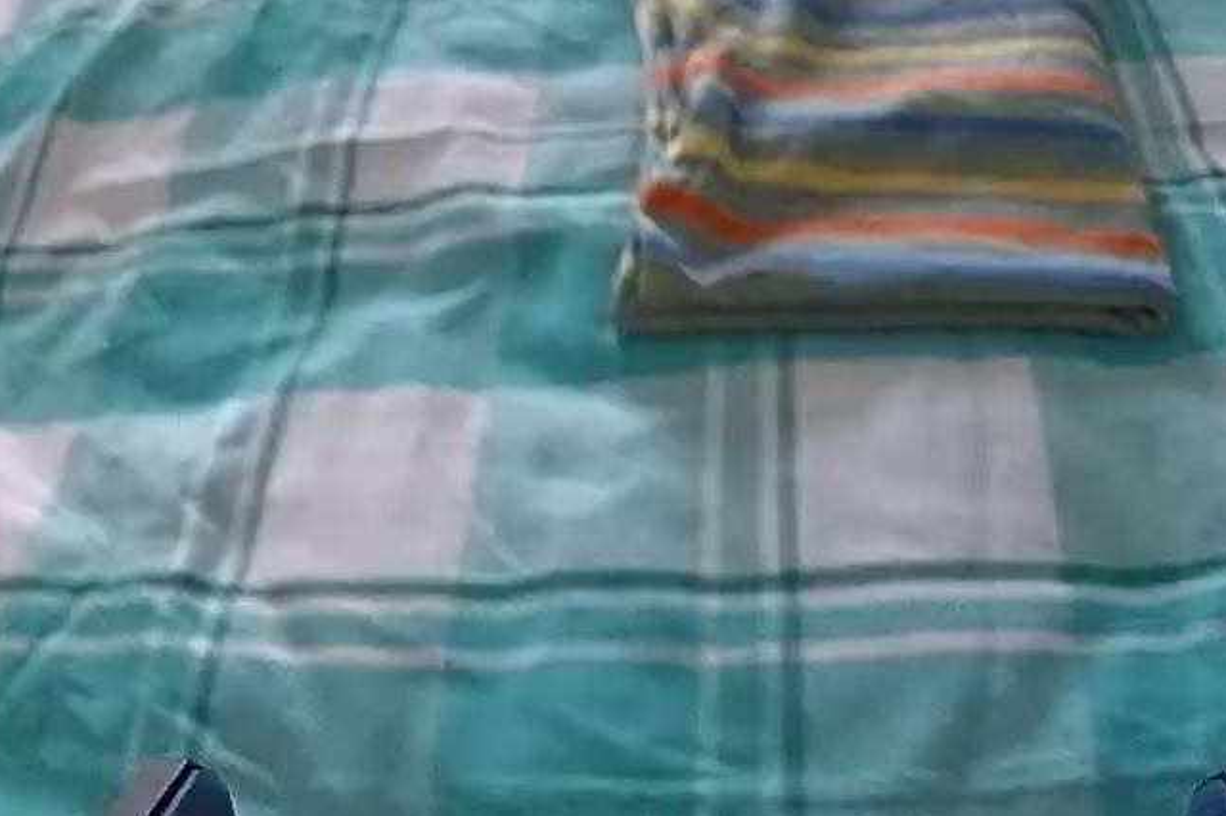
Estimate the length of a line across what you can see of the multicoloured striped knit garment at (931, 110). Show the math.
Real span ≈ 18.5 cm
Edge pixels: (641, 112), (1128, 110)
Span in pixels = √((1128 - 641)² + (112 - 110)²) = 487 px
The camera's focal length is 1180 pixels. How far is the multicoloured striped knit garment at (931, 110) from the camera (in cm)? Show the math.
Depth = focal length × real span / span in pixels = 1180 × 18.5 / 487 = 44.8 cm
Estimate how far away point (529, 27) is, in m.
0.482
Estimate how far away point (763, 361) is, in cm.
36.3
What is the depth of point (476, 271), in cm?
40.4
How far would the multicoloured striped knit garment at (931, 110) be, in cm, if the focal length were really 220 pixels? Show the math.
Depth = focal length × real span / span in pixels = 220 × 18.5 / 487 = 8.4 cm
